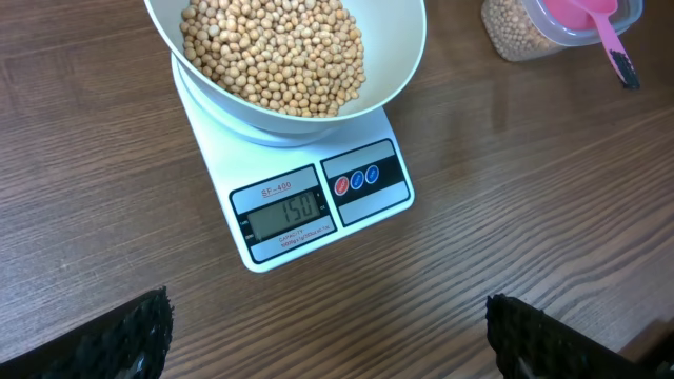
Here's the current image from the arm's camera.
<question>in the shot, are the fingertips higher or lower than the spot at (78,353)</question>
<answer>Higher</answer>
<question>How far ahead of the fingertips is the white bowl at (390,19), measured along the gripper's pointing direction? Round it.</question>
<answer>21 centimeters</answer>
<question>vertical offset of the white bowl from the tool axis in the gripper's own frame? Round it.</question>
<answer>Up: 8 centimeters</answer>
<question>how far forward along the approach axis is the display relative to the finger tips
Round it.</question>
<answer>15 centimeters</answer>
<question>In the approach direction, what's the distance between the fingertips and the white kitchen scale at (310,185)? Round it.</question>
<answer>17 centimeters</answer>
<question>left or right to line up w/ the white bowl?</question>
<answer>Right</answer>
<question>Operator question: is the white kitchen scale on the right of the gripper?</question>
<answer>No</answer>
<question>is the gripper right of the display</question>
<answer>Yes</answer>
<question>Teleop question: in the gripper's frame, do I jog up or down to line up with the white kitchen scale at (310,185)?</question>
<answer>Down</answer>
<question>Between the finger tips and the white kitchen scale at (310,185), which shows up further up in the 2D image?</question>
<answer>The white kitchen scale at (310,185)</answer>
